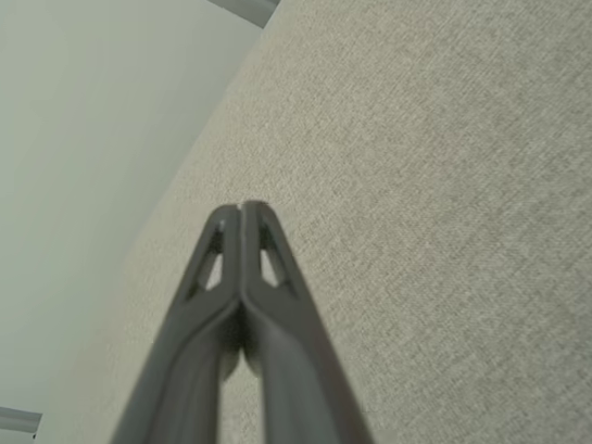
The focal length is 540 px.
What's the z-distance of the spot at pixel (x=302, y=421) from the camera in meters? Round it. Format: JSON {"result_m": 0.06}
What's the z-distance of the spot at pixel (x=45, y=111) from the camera in meters? Round it. Format: JSON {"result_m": 0.54}
What's the z-distance of the spot at pixel (x=565, y=49) from the camera in meters? Round it. Format: JSON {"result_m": 0.18}
What's the z-distance of the spot at pixel (x=83, y=118) from the camera in meters? Round it. Format: JSON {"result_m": 0.57}
